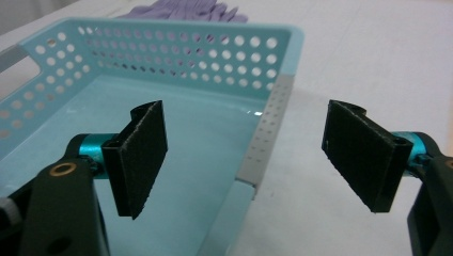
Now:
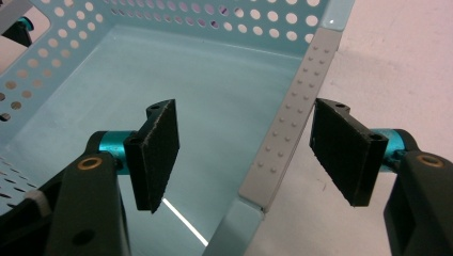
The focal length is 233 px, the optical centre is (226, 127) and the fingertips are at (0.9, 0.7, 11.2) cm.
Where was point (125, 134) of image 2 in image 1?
[107, 138]
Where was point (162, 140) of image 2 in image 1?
[146, 143]
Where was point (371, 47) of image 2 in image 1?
[309, 87]
